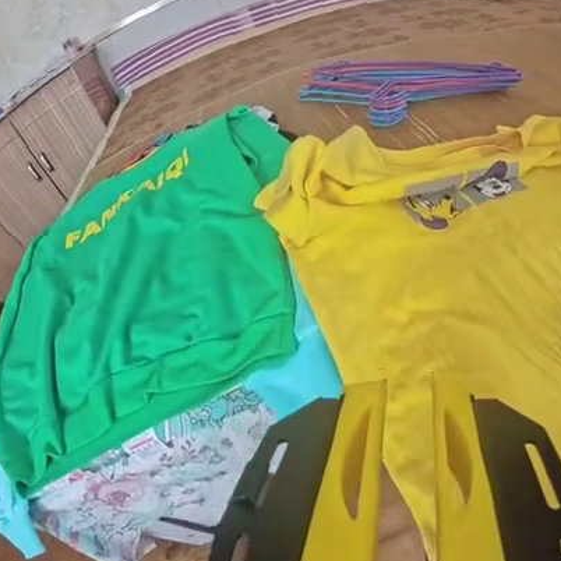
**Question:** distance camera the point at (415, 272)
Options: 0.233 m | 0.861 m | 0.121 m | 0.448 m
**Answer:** 0.448 m

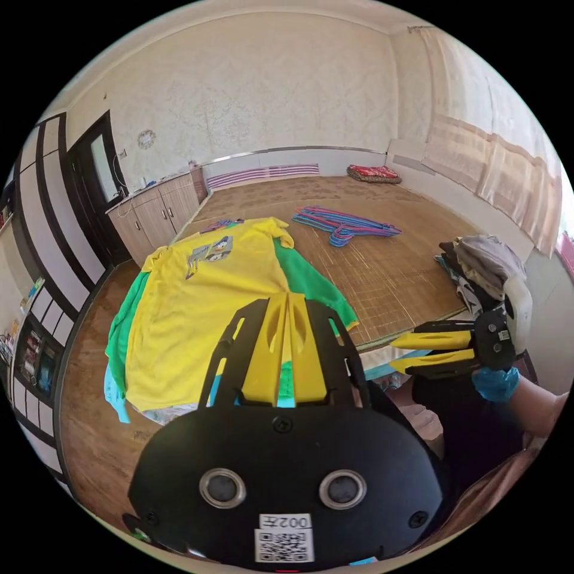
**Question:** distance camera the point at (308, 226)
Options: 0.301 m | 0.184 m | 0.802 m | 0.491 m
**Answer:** 0.802 m

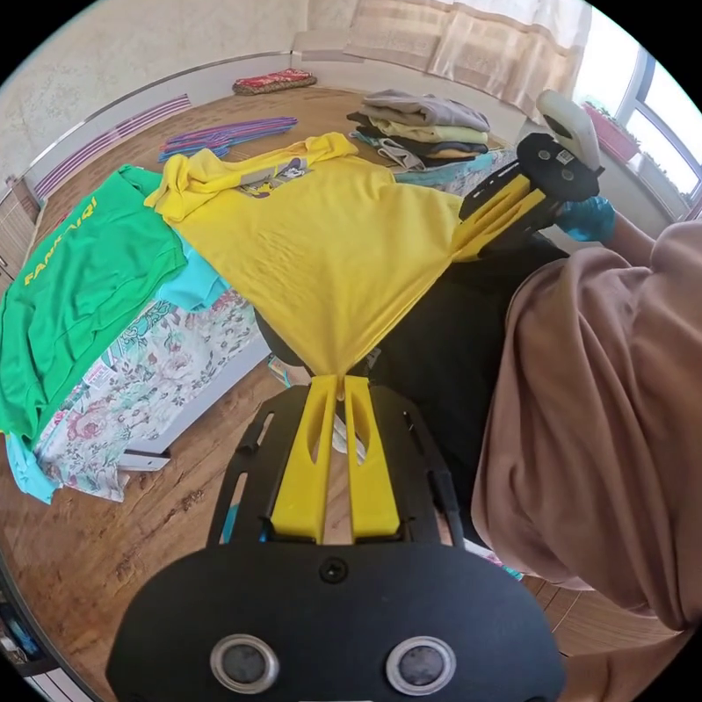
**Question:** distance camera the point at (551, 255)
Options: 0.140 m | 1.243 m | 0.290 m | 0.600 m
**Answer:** 0.290 m

